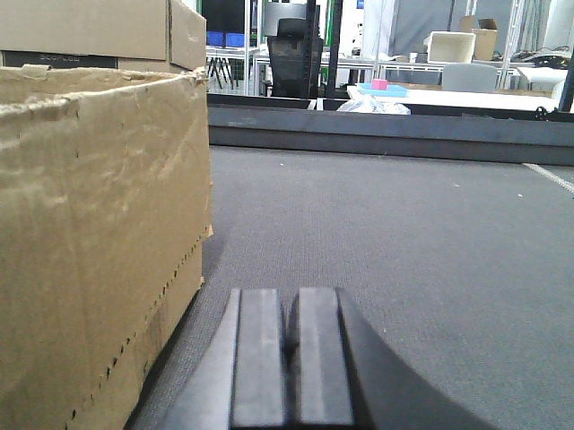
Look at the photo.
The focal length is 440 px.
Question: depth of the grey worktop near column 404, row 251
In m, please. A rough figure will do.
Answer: 0.52

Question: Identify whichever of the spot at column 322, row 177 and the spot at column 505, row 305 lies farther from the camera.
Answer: spot at column 322, row 177

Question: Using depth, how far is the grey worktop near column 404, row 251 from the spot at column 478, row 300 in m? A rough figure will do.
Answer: 0.11

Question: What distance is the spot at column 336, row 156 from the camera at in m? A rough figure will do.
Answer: 0.93

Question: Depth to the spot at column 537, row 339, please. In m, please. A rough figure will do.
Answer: 0.37

